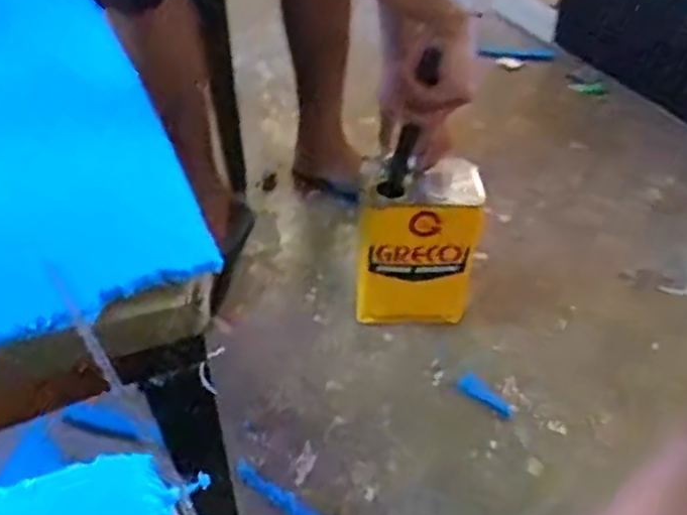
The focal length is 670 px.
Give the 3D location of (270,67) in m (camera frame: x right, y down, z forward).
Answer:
(-0.156, -0.412, 1.453)

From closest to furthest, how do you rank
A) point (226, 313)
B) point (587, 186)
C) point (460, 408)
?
1. point (460, 408)
2. point (226, 313)
3. point (587, 186)

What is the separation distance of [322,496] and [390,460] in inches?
3.70

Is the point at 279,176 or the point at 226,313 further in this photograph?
the point at 279,176

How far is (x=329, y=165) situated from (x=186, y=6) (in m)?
0.35

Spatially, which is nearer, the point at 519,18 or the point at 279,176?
the point at 279,176

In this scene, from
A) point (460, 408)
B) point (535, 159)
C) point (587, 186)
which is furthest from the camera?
point (535, 159)

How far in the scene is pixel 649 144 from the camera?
144.3cm

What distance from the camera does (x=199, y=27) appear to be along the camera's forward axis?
0.99m

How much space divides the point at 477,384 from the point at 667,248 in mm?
449

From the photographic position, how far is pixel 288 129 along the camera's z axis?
4.390ft

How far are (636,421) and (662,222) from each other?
1.320 ft

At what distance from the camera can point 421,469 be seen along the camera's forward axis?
2.667ft

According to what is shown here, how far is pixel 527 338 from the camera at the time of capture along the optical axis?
0.96 m

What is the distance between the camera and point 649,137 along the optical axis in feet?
4.73

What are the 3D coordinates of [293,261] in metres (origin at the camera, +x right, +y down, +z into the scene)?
(-0.077, 0.006, 1.038)

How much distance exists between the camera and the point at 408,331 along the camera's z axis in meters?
0.95

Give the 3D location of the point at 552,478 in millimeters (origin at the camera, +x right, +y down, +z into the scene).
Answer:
(251, 266, 802)

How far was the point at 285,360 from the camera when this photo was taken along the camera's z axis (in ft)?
3.15

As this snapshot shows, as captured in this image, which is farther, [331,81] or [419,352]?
[331,81]

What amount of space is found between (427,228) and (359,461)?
0.30m

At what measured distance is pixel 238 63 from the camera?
4.691 ft

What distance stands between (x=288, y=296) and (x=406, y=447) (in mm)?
296
